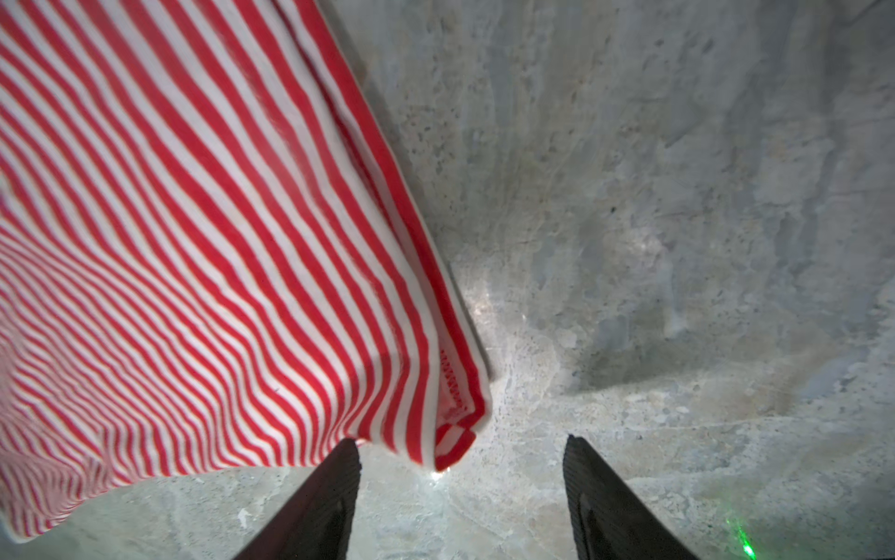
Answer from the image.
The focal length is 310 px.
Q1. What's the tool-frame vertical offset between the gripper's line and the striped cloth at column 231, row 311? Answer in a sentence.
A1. The vertical component of the striped cloth's offset from the gripper axis, in the wrist image, is 24 millimeters up.

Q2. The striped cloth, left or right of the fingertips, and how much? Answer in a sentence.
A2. The side offset from the fingertips to the striped cloth works out to 84 millimeters to the left.

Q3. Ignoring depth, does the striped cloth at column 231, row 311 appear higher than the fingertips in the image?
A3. Yes.

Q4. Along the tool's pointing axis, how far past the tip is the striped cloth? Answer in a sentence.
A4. Looking down the gripper's axis, the fingertips are behind the striped cloth by 38 millimeters.

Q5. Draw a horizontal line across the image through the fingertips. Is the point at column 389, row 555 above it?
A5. No.

